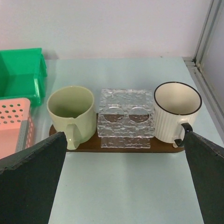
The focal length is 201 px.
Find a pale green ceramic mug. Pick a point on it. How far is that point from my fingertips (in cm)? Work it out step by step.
Where the fingertips would meet: pixel (124, 135), depth: about 14.9 cm
Pale green ceramic mug: pixel (71, 112), depth: about 42.8 cm
Forward = object depth - fingertip depth = 42.8 - 14.9 = 27.9 cm
Right of the fingertips: about -11.4 cm
Down from the fingertips: about -1.8 cm
Straight-line distance = sqrt(forward^2 + right^2 + down^2) = sqrt(27.9^2 + (-11.4)^2 + (-1.8)^2) = 30.2 cm
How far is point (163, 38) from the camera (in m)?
0.668
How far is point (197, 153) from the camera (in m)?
0.123
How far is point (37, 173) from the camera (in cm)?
10.1
